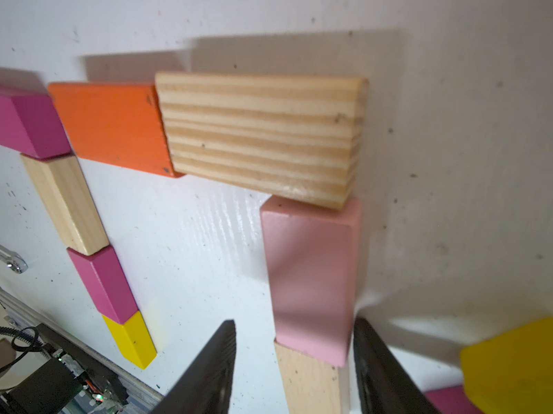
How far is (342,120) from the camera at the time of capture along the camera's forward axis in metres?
0.051

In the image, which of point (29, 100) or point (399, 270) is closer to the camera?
point (399, 270)

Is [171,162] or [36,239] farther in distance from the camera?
[36,239]

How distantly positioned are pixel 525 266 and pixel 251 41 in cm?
9.5

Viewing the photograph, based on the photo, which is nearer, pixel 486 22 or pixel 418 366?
pixel 486 22

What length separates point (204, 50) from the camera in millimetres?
72

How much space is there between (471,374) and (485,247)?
38 millimetres

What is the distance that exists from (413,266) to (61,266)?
279 mm

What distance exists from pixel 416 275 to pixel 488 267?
1.9 centimetres

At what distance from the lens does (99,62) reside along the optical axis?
0.307ft

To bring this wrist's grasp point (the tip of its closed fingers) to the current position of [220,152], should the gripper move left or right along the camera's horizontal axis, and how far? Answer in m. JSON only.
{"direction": "left", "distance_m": 0.023}

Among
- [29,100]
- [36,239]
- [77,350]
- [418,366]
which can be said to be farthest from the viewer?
[77,350]

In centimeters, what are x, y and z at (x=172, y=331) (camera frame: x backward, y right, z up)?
(-17.0, -7.2, -8.2)

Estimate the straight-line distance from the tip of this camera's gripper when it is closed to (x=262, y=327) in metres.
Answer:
0.030

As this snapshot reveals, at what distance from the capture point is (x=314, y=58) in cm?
6.0

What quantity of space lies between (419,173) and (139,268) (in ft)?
0.521

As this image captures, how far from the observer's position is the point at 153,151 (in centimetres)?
8.2

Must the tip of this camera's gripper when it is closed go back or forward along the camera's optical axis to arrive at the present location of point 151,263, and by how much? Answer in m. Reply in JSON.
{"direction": "forward", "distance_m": 0.046}

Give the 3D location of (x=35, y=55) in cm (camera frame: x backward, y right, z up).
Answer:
(-10.7, -10.4, 6.2)

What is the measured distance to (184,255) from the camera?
123 mm

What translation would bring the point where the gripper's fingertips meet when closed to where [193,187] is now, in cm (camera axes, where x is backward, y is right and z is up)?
(-0.3, -4.1, 5.7)

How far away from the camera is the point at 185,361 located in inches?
7.14

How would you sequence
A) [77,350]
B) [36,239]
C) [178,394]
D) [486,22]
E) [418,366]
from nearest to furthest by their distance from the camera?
[486,22], [178,394], [418,366], [36,239], [77,350]

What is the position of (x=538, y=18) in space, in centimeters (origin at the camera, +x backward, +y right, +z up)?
(-4.1, 5.1, 3.4)

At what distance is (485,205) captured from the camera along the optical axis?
5.7 centimetres

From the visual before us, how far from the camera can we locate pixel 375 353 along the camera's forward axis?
75mm
